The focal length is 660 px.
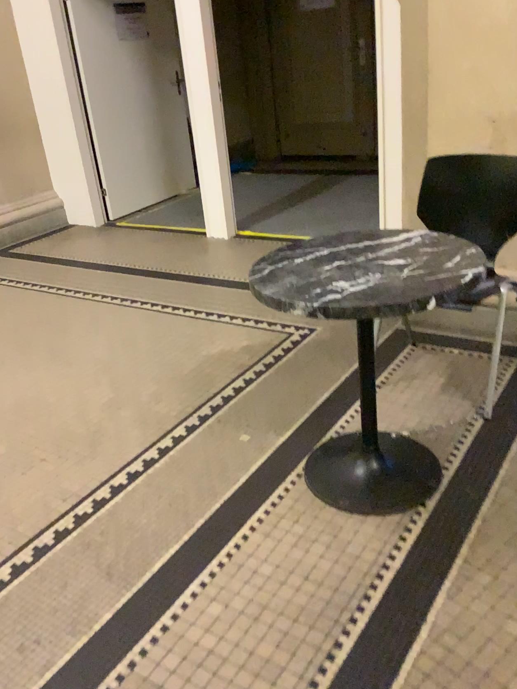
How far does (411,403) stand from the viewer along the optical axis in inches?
96.4

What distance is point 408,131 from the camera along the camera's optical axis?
3.00 meters

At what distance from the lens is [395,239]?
1903 millimetres

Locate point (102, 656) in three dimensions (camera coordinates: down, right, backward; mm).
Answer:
(745, -373, -1573)

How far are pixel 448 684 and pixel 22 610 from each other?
108 centimetres

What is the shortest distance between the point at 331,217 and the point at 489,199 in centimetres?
241

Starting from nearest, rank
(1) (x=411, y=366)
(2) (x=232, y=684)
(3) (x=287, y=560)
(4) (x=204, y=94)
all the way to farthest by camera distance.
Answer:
(2) (x=232, y=684) → (3) (x=287, y=560) → (1) (x=411, y=366) → (4) (x=204, y=94)

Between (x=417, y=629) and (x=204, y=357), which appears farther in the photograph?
(x=204, y=357)

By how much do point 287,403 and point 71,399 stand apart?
3.03 ft

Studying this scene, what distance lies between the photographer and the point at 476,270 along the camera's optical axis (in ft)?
5.46

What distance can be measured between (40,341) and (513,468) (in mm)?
2355

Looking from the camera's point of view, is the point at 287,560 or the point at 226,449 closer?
the point at 287,560

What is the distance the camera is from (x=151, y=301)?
3.70m

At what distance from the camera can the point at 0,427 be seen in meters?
2.61

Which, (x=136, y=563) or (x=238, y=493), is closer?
(x=136, y=563)

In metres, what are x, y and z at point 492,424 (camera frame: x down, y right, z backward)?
(0.28, 0.81, -2.30)

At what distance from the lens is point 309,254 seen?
6.16ft

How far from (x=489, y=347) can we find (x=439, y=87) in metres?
1.10

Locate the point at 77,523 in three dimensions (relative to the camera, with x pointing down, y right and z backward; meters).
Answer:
(0.55, -0.56, -2.03)

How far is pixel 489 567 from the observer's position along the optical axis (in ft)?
5.62

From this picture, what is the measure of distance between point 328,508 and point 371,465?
0.24 meters

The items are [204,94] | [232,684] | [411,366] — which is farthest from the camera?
[204,94]

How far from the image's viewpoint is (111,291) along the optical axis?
392 cm
